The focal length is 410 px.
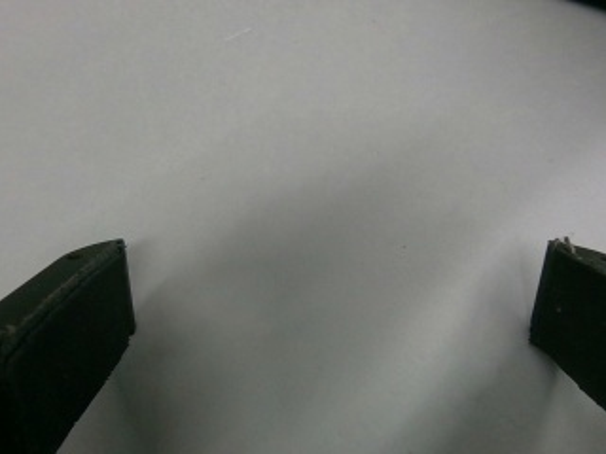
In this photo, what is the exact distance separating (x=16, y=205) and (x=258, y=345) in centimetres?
8.8

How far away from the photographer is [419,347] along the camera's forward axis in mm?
109

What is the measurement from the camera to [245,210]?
125mm

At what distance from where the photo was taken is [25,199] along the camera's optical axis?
12.6 cm

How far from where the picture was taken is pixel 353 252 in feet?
0.390

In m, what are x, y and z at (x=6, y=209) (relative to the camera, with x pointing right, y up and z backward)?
(-0.092, 0.006, -0.124)

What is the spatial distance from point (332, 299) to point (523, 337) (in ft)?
0.155

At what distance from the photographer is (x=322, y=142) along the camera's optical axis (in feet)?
0.443

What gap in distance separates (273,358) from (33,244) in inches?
3.05

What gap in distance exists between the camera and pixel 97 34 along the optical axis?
0.500 ft

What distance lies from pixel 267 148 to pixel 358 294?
2.15 inches

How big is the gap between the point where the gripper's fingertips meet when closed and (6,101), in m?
0.126

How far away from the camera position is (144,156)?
0.430 feet

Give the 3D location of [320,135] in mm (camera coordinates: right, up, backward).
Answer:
(6, 30, -136)

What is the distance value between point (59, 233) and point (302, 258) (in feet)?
0.237

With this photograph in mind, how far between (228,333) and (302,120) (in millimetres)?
74

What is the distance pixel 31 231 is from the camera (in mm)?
121

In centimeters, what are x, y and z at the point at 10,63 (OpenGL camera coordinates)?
(-10.6, 6.0, -14.6)

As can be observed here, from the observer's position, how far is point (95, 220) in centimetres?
12.1
